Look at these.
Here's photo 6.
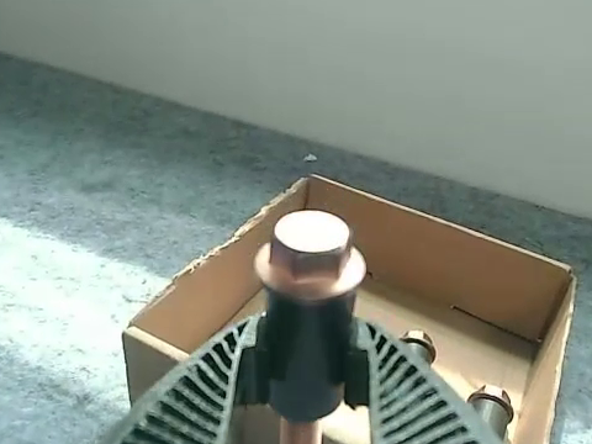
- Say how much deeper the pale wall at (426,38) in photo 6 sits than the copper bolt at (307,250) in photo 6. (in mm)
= 313
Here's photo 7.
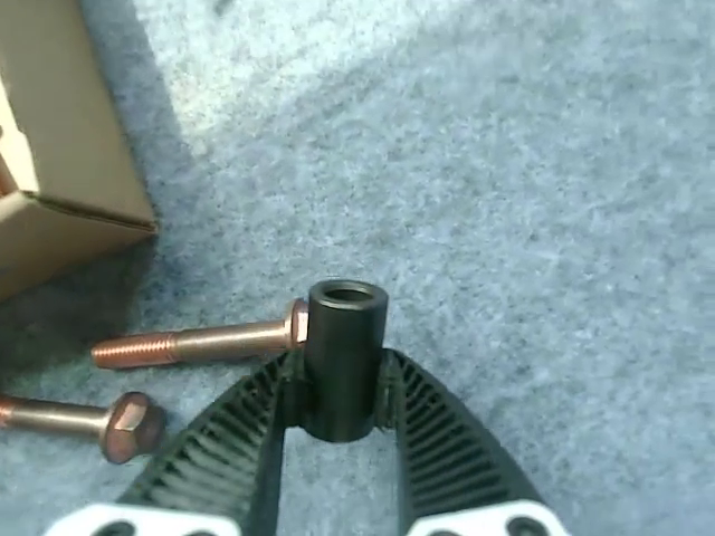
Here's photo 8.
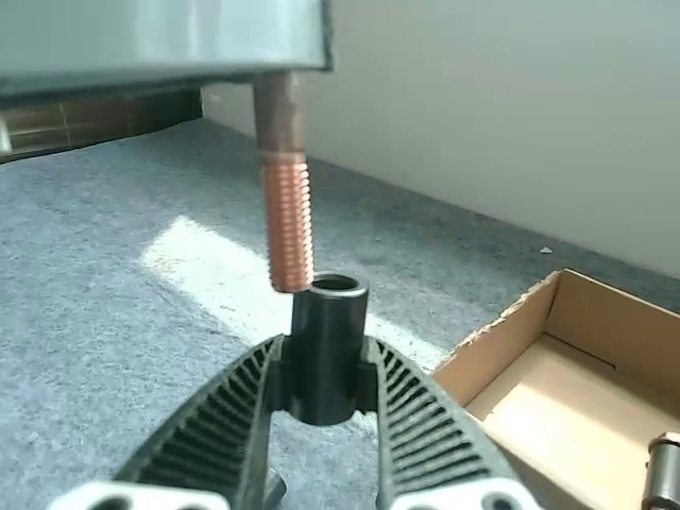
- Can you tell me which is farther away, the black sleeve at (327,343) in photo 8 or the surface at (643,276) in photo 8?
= surface at (643,276) in photo 8
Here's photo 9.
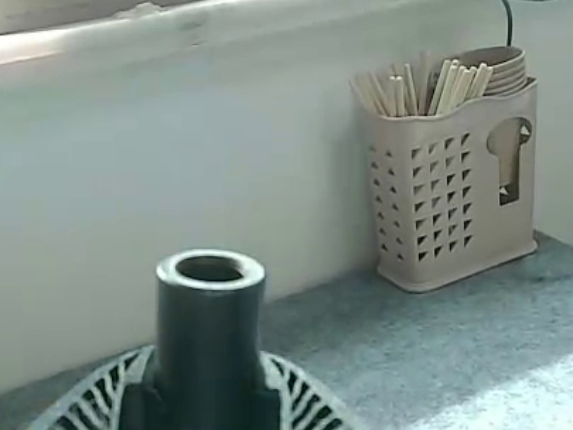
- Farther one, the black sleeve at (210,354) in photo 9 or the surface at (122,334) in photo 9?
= surface at (122,334) in photo 9
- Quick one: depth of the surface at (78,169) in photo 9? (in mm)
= 491
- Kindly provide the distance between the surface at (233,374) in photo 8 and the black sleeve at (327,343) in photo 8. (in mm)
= 22
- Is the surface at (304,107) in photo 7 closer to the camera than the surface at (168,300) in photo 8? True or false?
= true
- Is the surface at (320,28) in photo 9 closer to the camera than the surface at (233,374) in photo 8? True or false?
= false
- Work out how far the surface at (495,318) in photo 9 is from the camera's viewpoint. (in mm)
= 523
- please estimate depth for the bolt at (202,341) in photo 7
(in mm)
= 147
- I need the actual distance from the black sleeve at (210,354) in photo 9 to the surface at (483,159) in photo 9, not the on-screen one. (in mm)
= 499
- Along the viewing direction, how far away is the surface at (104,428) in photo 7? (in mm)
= 144
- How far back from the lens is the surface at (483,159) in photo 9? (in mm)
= 562
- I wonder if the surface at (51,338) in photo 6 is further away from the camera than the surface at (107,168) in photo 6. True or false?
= false
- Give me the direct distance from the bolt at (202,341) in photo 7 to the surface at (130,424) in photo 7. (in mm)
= 31
